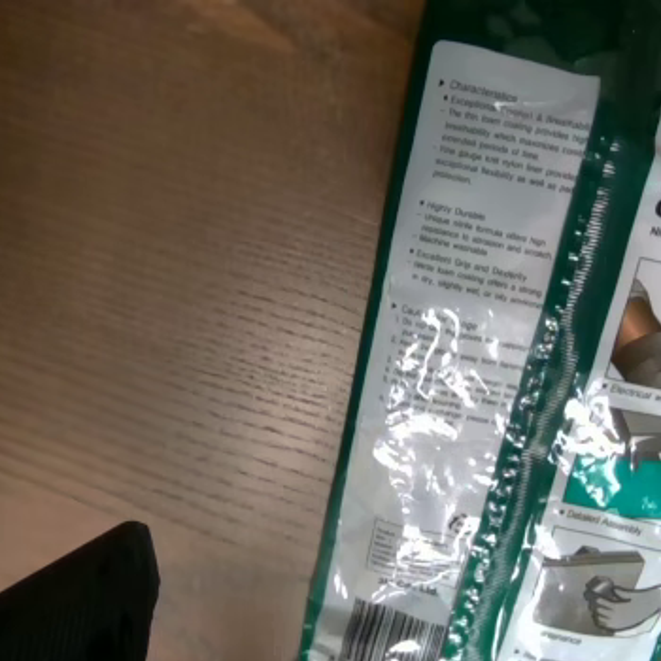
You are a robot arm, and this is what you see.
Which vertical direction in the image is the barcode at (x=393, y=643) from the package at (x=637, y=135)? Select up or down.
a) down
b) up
a
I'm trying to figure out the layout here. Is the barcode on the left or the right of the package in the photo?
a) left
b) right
a
